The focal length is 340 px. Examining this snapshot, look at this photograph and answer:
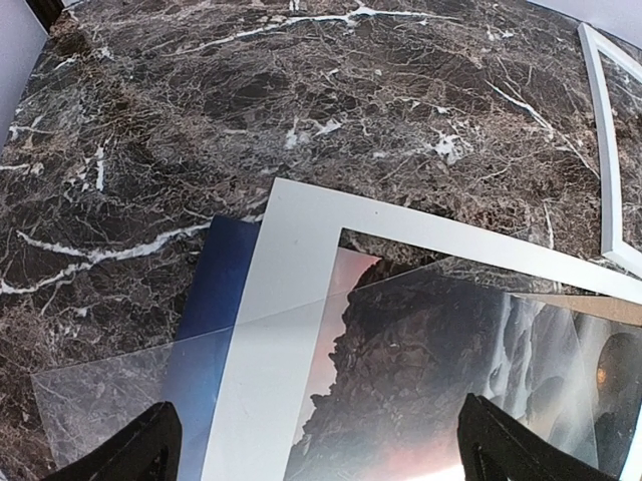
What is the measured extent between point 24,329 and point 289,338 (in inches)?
7.99

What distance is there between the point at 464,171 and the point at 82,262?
285 mm

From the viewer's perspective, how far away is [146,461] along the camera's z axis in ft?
0.231

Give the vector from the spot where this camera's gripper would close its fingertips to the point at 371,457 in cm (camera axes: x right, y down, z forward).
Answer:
(3.4, 7.9, 8.9)

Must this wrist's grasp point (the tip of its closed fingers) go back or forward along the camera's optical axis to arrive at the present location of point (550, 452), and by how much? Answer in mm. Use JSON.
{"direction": "back", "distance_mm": 39}

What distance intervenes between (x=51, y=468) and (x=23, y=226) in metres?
0.190

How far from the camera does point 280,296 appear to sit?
0.675 feet

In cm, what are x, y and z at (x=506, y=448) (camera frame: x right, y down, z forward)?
(4.7, 5.0, 6.4)

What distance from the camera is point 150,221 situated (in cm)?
21.5

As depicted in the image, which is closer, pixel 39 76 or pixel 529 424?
pixel 529 424

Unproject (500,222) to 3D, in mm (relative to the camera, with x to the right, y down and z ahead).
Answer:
(138, -14, 227)

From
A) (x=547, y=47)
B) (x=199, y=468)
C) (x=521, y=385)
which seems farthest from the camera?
(x=547, y=47)

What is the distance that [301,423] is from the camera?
18.6cm

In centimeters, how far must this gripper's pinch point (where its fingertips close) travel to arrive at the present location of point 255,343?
11.2

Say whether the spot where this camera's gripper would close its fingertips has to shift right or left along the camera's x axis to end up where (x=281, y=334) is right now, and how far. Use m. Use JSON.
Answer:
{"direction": "left", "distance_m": 0.021}

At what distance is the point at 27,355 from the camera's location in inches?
7.29

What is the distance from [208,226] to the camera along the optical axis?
0.710 ft

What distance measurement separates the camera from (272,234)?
216mm

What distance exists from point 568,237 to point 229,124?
0.282 meters

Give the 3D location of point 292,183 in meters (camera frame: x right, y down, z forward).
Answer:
(-0.013, -0.038, 0.226)

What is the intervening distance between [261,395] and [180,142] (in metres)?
0.181

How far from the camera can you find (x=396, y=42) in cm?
26.7

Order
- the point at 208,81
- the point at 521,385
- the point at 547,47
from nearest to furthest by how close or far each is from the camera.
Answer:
1. the point at 521,385
2. the point at 208,81
3. the point at 547,47

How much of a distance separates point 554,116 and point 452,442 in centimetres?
29.7

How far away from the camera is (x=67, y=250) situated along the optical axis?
20.7 centimetres

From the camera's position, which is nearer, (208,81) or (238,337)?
(238,337)

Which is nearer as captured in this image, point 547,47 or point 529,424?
point 529,424
